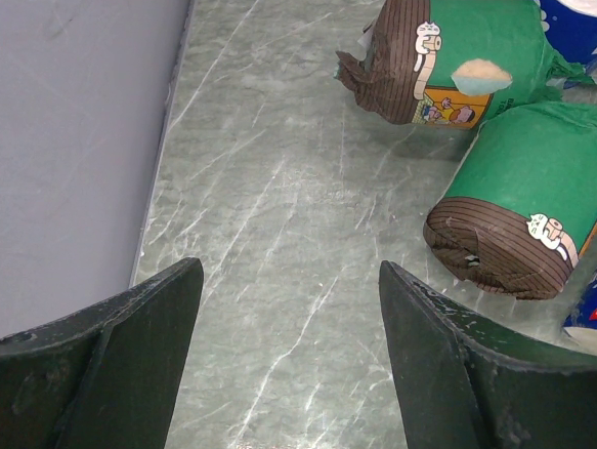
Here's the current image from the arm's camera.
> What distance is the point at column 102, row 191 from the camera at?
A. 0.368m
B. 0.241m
A
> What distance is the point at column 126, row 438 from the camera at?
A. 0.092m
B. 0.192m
A
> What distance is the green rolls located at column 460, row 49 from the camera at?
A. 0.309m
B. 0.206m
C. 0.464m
A
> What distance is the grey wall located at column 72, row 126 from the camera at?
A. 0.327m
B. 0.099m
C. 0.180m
A
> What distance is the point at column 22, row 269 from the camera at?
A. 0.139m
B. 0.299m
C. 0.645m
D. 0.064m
B
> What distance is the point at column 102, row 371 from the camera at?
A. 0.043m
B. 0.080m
B
